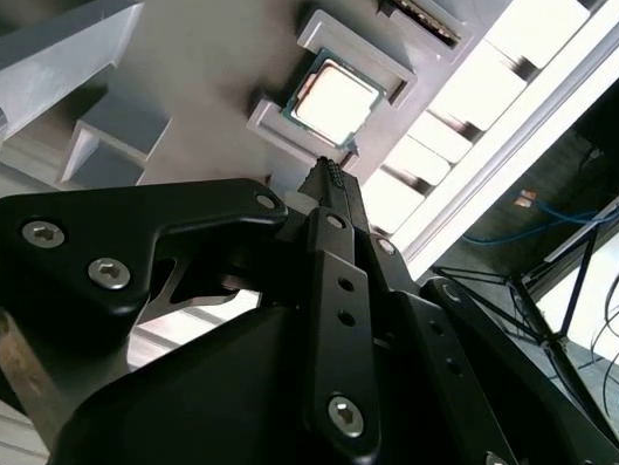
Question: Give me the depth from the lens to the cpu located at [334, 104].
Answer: 22.1 centimetres

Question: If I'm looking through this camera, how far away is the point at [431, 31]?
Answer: 19.5 centimetres

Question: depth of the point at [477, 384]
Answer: 8.6 centimetres

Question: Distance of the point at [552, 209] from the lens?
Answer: 131.0 centimetres

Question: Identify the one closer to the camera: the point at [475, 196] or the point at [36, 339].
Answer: The point at [36, 339]

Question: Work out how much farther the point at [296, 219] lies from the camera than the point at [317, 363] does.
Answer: 5.5 centimetres

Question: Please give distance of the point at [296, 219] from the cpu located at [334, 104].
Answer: 11.0 centimetres

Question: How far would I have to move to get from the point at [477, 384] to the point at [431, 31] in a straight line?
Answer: 15.8 centimetres

